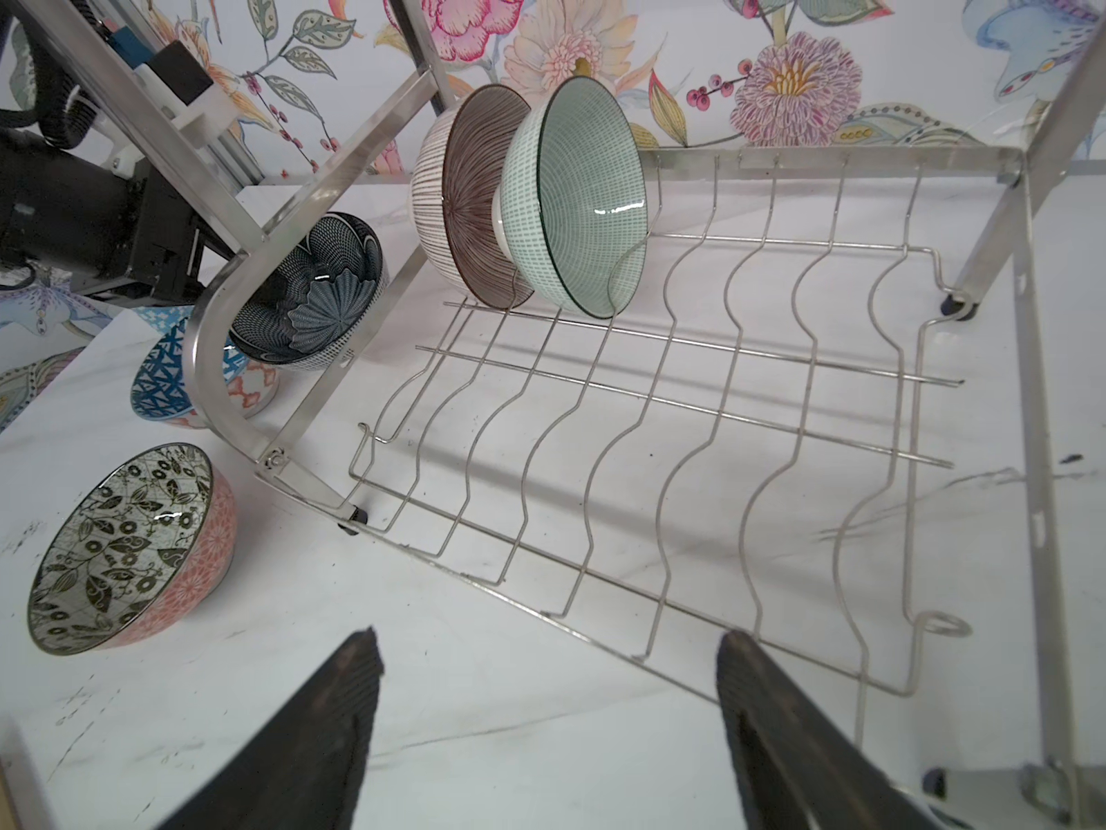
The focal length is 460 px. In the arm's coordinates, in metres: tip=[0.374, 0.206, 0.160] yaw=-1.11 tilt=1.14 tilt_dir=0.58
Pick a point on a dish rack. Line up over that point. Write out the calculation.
Dish rack: pixel (1078, 788)
Going straight down, the gripper lands at: (624, 721)
Error right in the image ~ 0.110 m
Error up in the image ~ -0.021 m
Image right, in the arm's axes = (cos(yaw), sin(yaw)) = (cos(-1.11), sin(-1.11)) = (0.445, -0.896)
Image up, in the arm's axes = (-sin(yaw), cos(yaw)) = (0.896, 0.445)
Move = error right * image right + error up * image up = 0.110 * (0.445, -0.896) + (-0.021) * (0.896, 0.445) = (0.030, -0.108) m
Goal = tip + move = (0.374, 0.206) + (0.030, -0.108) = (0.404, 0.098) m
Distance to move = sqrt(0.030**2 + (-0.108)**2) = 0.112 m
Lined up before the move (within 0.02 m)? 0.112 >= 0.02, so no
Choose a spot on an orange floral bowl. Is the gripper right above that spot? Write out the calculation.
Orange floral bowl: pixel (137, 557)
Going straight down, the gripper lands at: (624, 721)
Error right in the image ~ -0.314 m
Error up in the image ~ 0.096 m
Image right, in the arm's axes = (cos(yaw), sin(yaw)) = (cos(-1.11), sin(-1.11)) = (0.445, -0.896)
Image up, in the arm's axes = (-sin(yaw), cos(yaw)) = (0.896, 0.445)
Move = error right * image right + error up * image up = -0.314 * (0.445, -0.896) + 0.096 * (0.896, 0.445) = (-0.054, 0.324) m
Goal = tip + move = (0.374, 0.206) + (-0.054, 0.324) = (0.320, 0.530) m
Distance to move = sqrt((-0.054)**2 + 0.324**2) = 0.328 m
Lined up (within 0.02 m)? 0.328 >= 0.02, so no
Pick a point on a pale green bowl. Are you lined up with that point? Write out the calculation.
Pale green bowl: pixel (570, 200)
Going straight down, the gripper lands at: (624, 721)
Error right in the image ~ 0.009 m, after correcting for the viewing angle (in raw pixels, the point is left of the landing spot)
Error up in the image ~ 0.240 m
Image right, in the arm's axes = (cos(yaw), sin(yaw)) = (cos(-1.11), sin(-1.11)) = (0.445, -0.896)
Image up, in the arm's axes = (-sin(yaw), cos(yaw)) = (0.896, 0.445)
Move = error right * image right + error up * image up = 0.009 * (0.445, -0.896) + 0.240 * (0.896, 0.445) = (0.219, 0.099) m
Goal = tip + move = (0.374, 0.206) + (0.219, 0.099) = (0.593, 0.305) m
Distance to move = sqrt(0.219**2 + 0.099**2) = 0.240 m
Lined up (within 0.02 m)? 0.240 >= 0.02, so no
